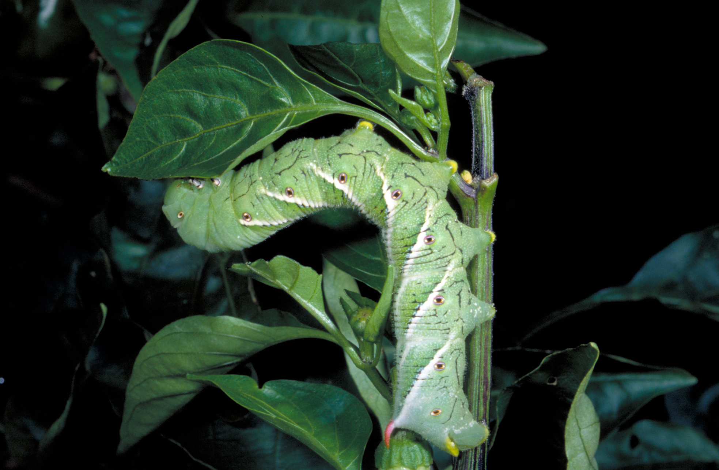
What's the grasp width for the dark green leaf seen at [220, 111]? Give it in millimetres. -> approx. 19 mm
The dark green leaf seen at [220, 111] is how far from the camera? Give it in millimetres. -> approx. 88 mm
What's the overall length of the dark green leaf seen at [220, 111]? Give it in millimetres. -> approx. 42 mm
